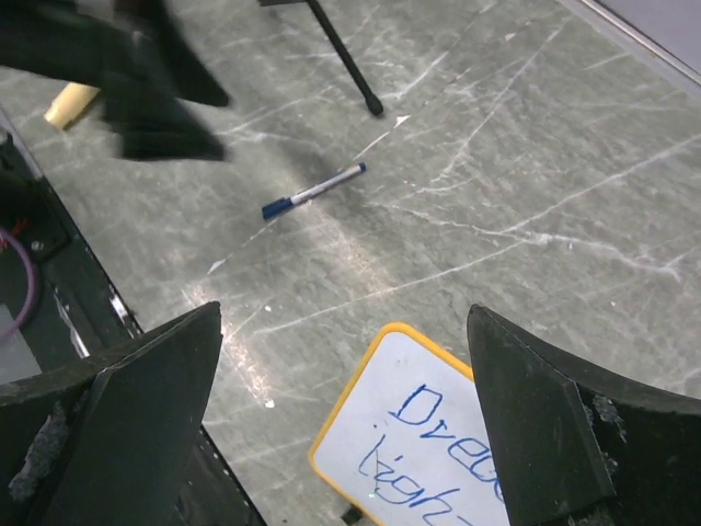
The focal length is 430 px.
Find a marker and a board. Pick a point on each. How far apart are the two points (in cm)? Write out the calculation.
Marker: at (286, 203), depth: about 53.7 cm
Board: at (400, 446), depth: about 36.1 cm
Difference in the image plane: about 26.0 cm
Depth difference = 53.7 - 36.1 = 17.6 cm
Total distance = sqrt(difference in the image plane^2 + depth difference^2) = sqrt(26.0^2 + 17.6^2) = 31.4 cm
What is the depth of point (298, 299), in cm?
50.5
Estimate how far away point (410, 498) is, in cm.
37.7
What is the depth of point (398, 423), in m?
0.35
